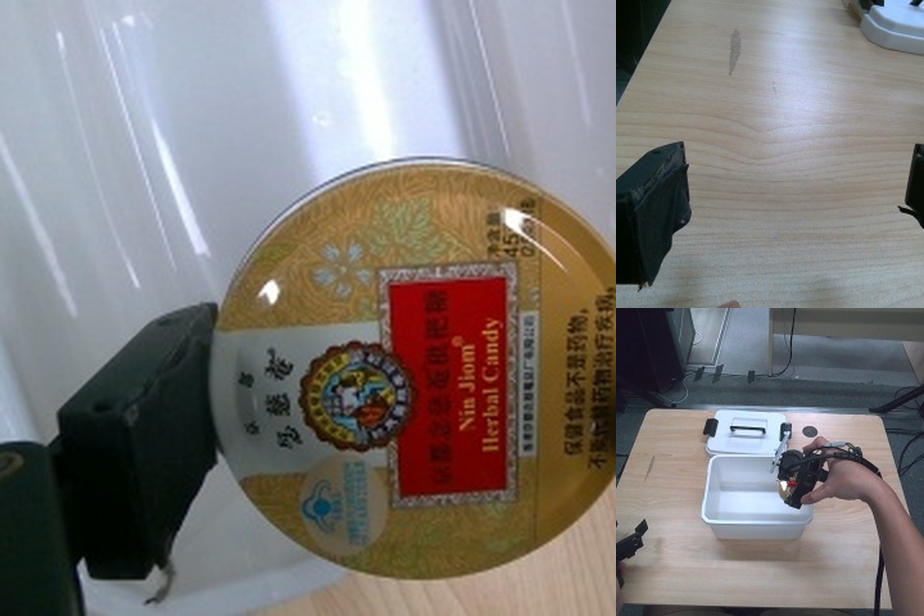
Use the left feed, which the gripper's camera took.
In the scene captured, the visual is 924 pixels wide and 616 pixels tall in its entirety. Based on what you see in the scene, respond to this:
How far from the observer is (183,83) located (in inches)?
9.00

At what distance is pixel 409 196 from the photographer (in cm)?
7.4

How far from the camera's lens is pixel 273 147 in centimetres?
23.2

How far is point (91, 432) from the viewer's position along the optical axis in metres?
0.07

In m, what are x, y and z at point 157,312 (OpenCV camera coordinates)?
(-0.060, 0.002, 0.235)

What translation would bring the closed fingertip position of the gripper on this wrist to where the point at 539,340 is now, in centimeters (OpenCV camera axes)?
(1.0, -0.2, -3.4)

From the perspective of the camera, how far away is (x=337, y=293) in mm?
77

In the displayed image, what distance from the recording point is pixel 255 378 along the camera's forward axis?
0.268 feet

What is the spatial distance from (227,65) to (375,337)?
186mm

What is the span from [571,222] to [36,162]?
0.704 ft

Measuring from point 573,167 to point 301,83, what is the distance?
0.12m

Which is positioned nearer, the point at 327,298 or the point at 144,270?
the point at 327,298

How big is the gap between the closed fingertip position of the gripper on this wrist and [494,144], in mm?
156

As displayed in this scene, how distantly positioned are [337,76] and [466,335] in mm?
183

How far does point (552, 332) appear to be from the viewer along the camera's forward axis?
0.248ft

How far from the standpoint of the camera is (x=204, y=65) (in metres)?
0.23

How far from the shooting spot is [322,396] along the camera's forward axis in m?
0.08

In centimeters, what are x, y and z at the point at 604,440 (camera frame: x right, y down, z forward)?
(4.4, 2.0, 7.9)

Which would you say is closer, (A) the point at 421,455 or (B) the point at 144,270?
(A) the point at 421,455

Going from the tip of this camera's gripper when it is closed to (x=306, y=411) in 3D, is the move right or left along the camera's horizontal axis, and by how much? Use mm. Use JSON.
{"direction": "left", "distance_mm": 23}

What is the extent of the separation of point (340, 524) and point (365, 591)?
192mm

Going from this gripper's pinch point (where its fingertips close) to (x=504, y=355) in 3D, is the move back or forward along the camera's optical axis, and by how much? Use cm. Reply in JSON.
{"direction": "back", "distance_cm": 3.4}

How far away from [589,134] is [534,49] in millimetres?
44

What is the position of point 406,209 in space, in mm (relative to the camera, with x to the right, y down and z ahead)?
(13, -13, 74)
